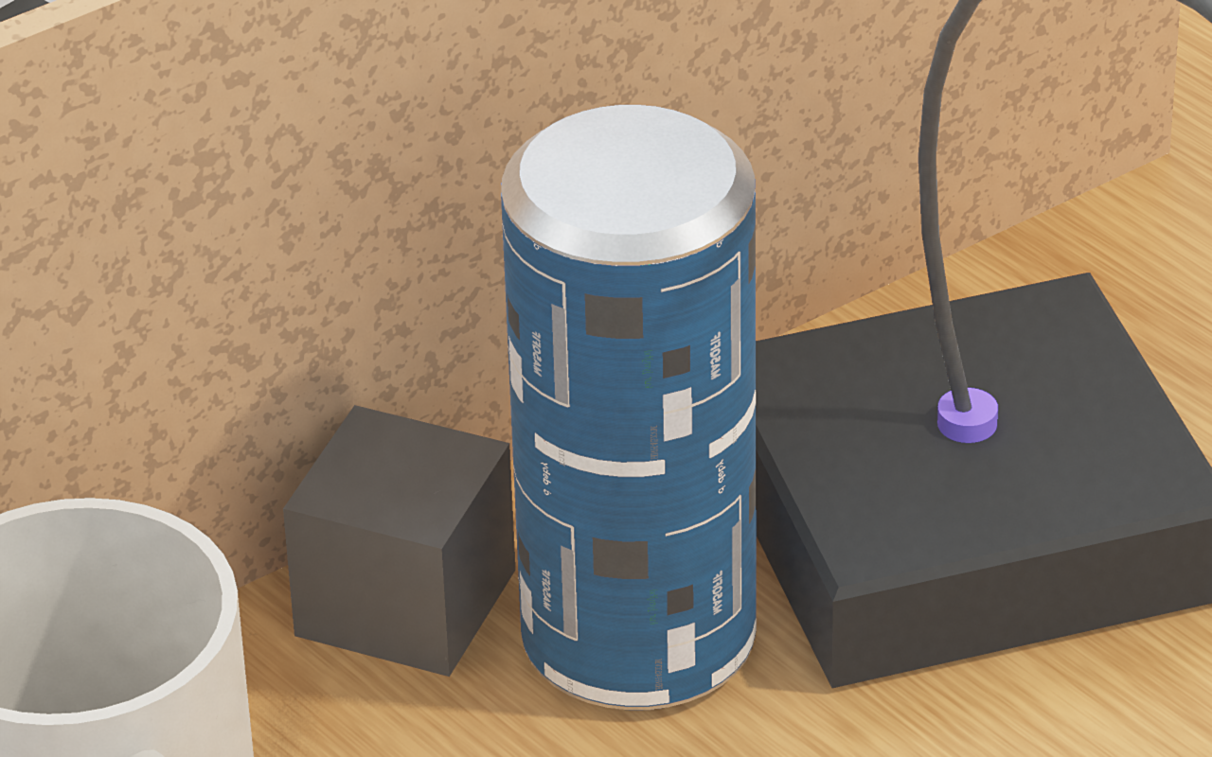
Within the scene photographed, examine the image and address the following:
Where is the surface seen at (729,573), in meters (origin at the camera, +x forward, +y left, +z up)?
(0.996, -0.027, -0.043)

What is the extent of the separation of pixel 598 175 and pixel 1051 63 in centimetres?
21.3

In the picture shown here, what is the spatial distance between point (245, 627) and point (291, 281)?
0.085 meters

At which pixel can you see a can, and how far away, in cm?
(632, 403), 95.3 cm

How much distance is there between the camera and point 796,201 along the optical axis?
109.4cm

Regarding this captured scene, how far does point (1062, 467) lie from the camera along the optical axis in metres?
1.029

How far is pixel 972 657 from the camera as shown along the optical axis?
102.5cm

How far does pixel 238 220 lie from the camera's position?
987mm

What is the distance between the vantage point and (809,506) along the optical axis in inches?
40.18

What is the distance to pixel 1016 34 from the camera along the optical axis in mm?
1109

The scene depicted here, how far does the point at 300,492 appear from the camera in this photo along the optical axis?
1.015 m

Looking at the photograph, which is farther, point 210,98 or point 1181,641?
point 1181,641

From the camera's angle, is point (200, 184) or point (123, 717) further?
point (200, 184)

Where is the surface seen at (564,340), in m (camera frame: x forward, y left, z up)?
(0.947, 0.009, 0.008)

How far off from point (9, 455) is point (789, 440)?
0.588ft

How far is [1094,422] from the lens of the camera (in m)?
1.041

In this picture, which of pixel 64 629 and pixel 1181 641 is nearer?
pixel 64 629

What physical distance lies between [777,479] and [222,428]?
4.95 inches
